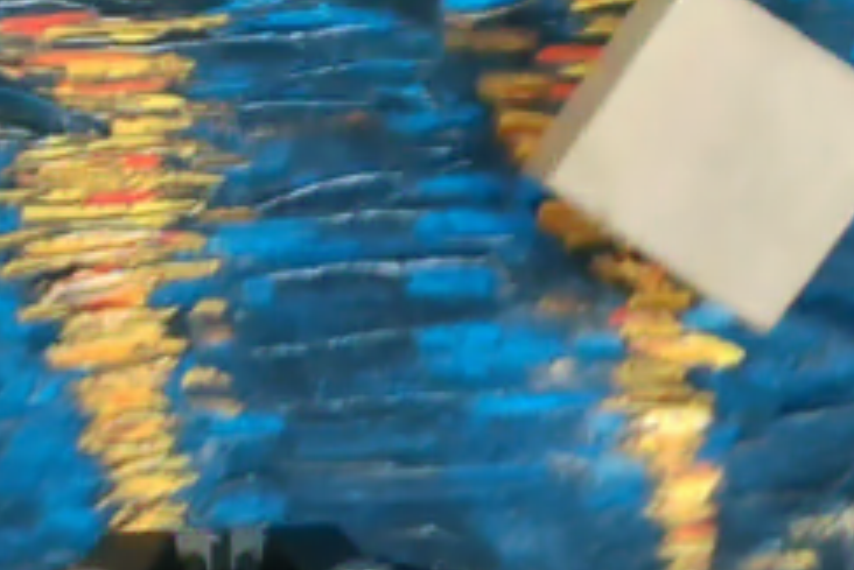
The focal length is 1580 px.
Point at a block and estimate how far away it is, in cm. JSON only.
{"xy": [722, 145], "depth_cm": 35.4}
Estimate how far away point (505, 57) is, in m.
0.414
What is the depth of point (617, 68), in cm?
36.7
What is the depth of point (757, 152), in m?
0.353
